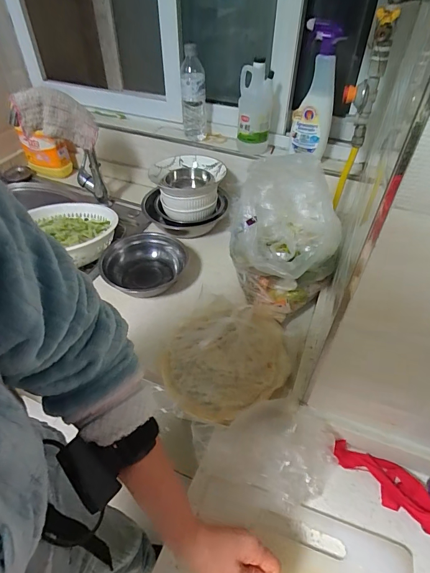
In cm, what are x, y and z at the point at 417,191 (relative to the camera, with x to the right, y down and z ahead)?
(17.2, -8.0, 30.1)

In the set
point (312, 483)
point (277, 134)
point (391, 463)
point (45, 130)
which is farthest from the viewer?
point (277, 134)

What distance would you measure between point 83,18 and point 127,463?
1182 millimetres

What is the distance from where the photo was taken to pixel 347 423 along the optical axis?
55.9 centimetres

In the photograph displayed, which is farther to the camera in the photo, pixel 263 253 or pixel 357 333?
pixel 263 253

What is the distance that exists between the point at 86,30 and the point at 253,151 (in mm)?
612

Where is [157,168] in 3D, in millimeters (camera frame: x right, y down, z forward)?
(-158, -323, 973)

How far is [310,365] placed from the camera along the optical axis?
2.064ft

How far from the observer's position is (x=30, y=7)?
1.039 metres

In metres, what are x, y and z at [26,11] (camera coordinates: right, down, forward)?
(-0.564, -0.822, 1.059)

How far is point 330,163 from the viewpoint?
3.197 feet

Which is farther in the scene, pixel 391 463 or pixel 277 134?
pixel 277 134

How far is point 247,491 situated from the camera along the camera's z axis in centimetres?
51.8

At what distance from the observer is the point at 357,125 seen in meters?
0.776

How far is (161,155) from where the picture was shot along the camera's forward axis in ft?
3.562

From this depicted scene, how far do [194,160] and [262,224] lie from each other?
433mm

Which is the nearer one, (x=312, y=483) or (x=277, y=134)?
(x=312, y=483)

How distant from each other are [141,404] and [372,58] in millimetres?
788

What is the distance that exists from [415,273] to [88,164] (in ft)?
2.912

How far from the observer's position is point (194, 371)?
25.45 inches

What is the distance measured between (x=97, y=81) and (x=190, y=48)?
0.371 meters

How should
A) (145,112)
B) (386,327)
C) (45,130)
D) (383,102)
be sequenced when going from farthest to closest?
(145,112), (45,130), (383,102), (386,327)

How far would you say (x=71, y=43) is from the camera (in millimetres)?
1070
